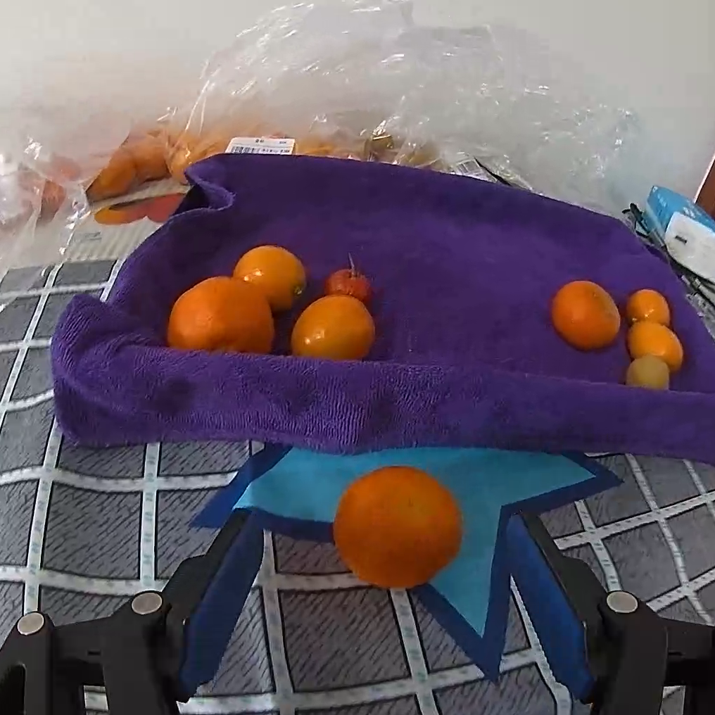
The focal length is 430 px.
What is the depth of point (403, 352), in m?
0.198
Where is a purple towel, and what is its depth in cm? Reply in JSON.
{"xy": [464, 263], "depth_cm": 26.3}
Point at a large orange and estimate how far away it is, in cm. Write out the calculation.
Pixel: (398, 523)
Opposite edges: (350, 567), (443, 485)
Apparent span = √((443 - 350)² + (567 - 485)²) = 124 px
Actual span ≈ 3.8 cm
Distance = focal length × actual span / apparent span = 430 × 3.8 / 124 = 13.2 cm
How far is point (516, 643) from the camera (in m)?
0.125
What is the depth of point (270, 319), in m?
0.160
